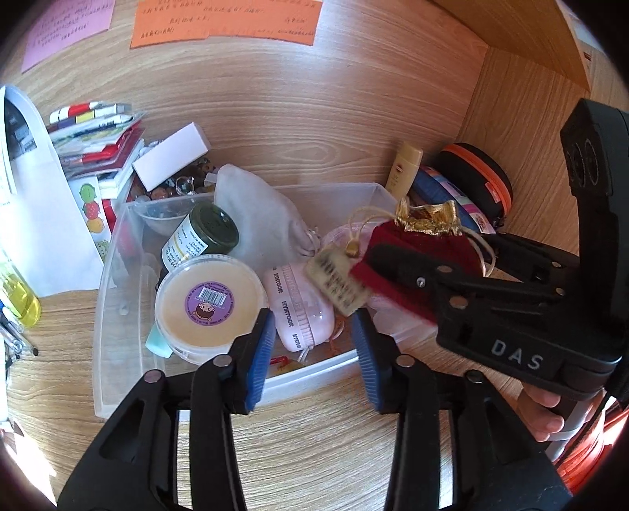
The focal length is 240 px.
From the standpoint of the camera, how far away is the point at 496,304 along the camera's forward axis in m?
0.07

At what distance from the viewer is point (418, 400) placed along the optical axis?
5.6cm

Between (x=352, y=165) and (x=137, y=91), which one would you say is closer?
(x=137, y=91)

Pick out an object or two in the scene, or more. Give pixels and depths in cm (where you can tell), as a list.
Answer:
- round tub [208,303]: 12.4 cm
- green-lidded jar [214,228]: 15.1 cm
- table [315,452]: 12.6 cm
- pink case [299,311]: 13.9 cm
- white cloth pouch [260,212]: 17.2 cm
- clear plastic bin [118,275]

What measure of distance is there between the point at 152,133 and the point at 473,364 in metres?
0.44

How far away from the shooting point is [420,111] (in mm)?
316

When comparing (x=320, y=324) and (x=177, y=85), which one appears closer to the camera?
(x=320, y=324)

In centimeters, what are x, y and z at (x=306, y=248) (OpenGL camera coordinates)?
(-0.6, 0.5, -18.8)

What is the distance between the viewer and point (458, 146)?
326mm

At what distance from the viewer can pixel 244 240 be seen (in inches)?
6.78

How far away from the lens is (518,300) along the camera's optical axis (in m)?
0.07

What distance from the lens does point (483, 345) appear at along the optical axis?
0.193 ft

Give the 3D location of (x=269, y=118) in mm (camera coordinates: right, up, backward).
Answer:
(-56, 166, -259)

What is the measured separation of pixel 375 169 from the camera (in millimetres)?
377

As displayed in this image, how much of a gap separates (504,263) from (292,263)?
0.478 ft

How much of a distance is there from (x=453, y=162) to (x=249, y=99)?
12.64 inches

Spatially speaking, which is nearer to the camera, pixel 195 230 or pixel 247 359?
pixel 247 359

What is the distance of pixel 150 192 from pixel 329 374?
0.22m
